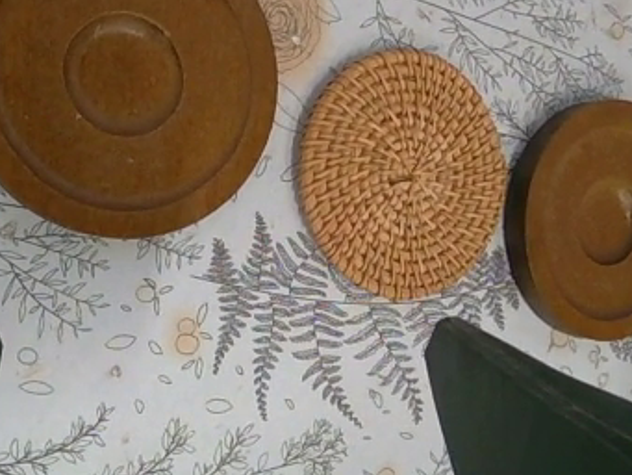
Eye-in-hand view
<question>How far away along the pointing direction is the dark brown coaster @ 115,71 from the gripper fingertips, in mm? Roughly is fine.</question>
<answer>115 mm</answer>
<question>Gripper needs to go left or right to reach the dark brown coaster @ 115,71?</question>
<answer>left</answer>
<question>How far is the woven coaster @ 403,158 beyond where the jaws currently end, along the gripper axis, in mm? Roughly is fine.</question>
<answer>127 mm</answer>
